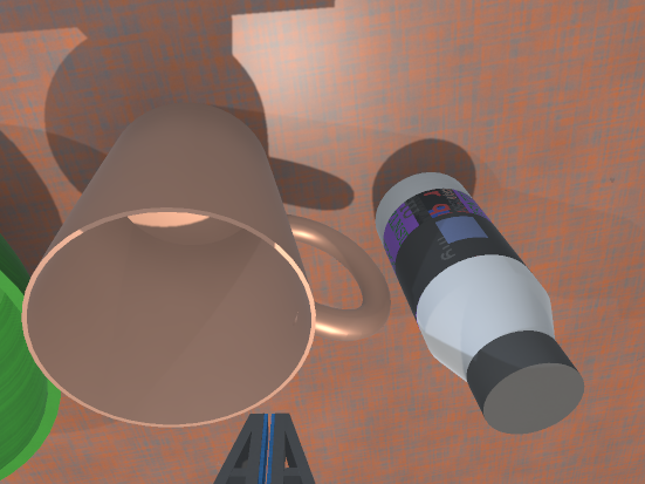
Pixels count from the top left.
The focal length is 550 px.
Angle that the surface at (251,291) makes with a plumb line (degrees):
4
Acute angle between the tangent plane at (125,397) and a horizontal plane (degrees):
87
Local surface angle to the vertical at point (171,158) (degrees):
4
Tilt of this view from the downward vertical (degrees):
35
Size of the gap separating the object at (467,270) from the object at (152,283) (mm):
8
